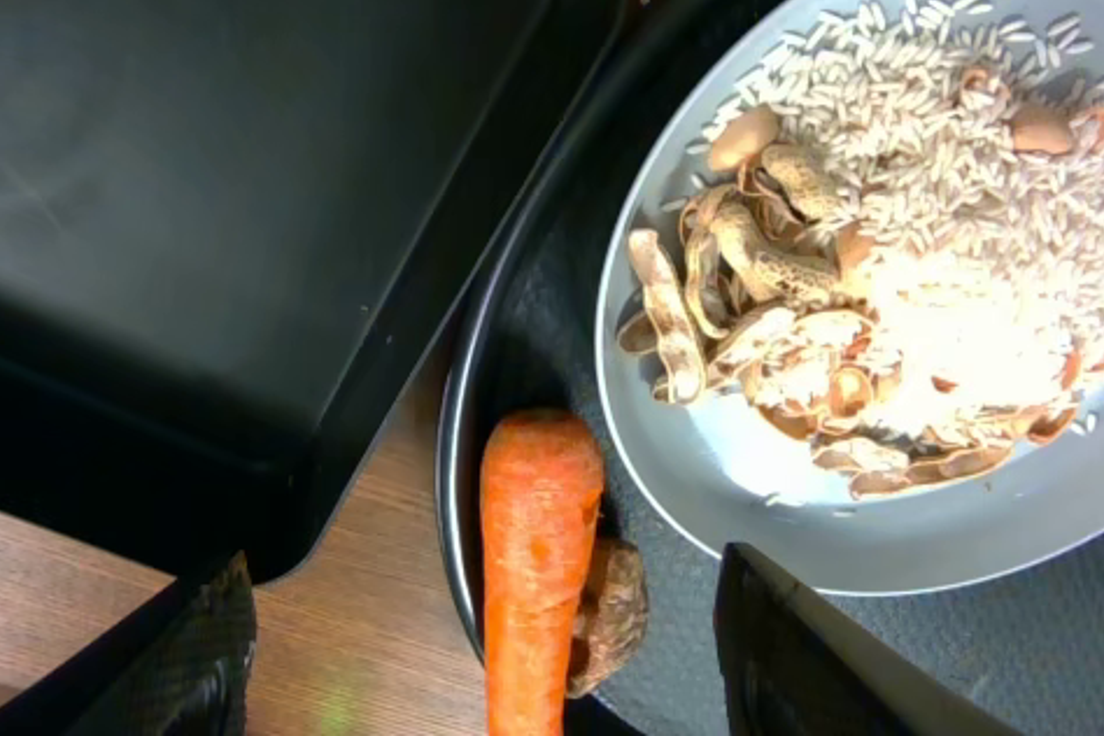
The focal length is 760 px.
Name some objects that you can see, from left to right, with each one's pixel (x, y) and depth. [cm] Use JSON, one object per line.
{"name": "orange carrot", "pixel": [541, 487], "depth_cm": 19.4}
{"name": "brown ginger root", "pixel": [611, 623], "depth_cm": 21.7}

